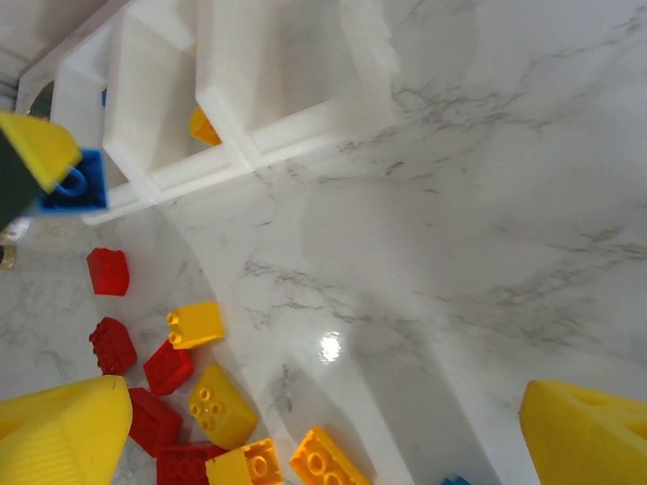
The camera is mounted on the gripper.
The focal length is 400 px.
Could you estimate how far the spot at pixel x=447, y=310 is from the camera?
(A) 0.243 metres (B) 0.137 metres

A

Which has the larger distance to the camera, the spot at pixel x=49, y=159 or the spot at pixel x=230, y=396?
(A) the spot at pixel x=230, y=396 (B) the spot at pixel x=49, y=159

A

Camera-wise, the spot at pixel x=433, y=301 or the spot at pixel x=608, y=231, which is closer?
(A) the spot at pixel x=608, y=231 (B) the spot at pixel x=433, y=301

A

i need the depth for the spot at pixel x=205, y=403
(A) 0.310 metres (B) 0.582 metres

A

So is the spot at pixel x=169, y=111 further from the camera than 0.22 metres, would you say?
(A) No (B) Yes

B

